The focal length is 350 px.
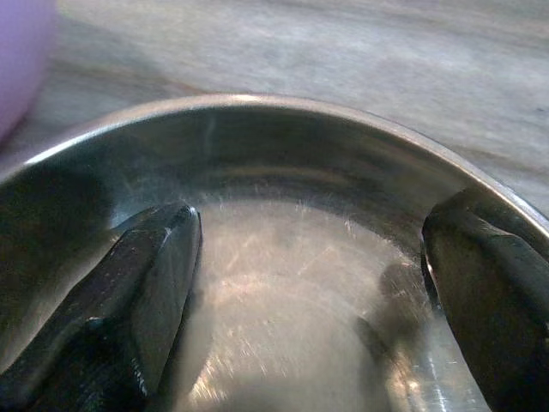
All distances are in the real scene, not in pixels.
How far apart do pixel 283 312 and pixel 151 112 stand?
0.067 meters

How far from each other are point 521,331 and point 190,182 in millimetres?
91

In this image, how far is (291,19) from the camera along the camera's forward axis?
17.7cm

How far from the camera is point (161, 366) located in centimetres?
7.2

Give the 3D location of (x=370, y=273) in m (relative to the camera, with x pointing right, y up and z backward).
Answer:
(0.029, -0.023, -0.108)

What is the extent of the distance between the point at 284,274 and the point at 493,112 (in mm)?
123

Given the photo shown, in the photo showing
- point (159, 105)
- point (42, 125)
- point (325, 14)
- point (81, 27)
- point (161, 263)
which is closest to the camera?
point (161, 263)

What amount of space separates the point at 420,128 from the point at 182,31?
0.375 feet

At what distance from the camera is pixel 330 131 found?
0.344 feet

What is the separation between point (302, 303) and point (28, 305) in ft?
0.243

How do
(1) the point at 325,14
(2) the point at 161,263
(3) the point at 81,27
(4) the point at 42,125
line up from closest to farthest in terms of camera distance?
(2) the point at 161,263
(4) the point at 42,125
(3) the point at 81,27
(1) the point at 325,14

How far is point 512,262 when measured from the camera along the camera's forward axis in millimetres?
67

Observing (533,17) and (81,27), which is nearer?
(81,27)

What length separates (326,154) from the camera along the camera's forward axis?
0.360 ft

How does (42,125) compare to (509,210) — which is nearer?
(509,210)

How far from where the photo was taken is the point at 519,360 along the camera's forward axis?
61mm

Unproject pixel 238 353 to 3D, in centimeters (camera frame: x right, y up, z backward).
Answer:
(-1.0, -4.1, -9.3)

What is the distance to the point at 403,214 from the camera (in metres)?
0.109

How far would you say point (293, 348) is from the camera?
0.096 m

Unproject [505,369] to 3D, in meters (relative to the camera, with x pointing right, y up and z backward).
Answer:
(0.043, -0.032, -0.065)

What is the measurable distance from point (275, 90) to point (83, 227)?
0.089 metres

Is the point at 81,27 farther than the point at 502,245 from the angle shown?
Yes

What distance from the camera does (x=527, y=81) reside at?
0.568 feet
